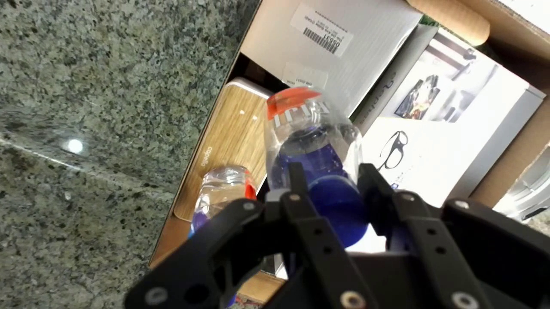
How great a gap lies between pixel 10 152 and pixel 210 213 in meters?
0.324

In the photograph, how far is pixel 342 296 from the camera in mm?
71

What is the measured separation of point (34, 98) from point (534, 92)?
0.695 metres

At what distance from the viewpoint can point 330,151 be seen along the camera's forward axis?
0.589 feet

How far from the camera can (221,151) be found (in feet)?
1.302

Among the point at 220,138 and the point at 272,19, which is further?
the point at 220,138

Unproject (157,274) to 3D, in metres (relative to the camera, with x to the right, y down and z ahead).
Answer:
(-0.033, 0.033, 0.086)

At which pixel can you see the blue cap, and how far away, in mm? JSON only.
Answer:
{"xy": [337, 208], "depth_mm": 144}

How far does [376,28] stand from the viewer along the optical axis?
31.1 centimetres

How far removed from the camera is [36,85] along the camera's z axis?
0.509m

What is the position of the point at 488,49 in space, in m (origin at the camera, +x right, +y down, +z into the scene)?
(0.232, -0.115, 0.346)

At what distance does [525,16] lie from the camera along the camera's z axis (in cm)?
28.3

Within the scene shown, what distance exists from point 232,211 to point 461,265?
73 millimetres

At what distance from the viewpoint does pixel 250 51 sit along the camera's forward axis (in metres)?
0.363

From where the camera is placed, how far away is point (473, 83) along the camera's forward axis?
0.318m

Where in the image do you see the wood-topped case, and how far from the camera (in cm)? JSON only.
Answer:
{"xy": [227, 120], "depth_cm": 38.1}

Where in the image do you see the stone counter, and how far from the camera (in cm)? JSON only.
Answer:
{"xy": [86, 77], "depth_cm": 51.0}

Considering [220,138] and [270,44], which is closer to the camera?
[270,44]

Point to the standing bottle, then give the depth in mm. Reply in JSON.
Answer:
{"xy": [224, 189], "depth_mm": 351}

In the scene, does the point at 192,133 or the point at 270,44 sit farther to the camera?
the point at 192,133

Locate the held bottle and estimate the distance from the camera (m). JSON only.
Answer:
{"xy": [313, 150], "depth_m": 0.183}

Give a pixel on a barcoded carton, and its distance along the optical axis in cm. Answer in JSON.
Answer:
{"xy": [335, 55], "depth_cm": 33.1}

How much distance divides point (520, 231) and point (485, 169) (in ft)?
1.002
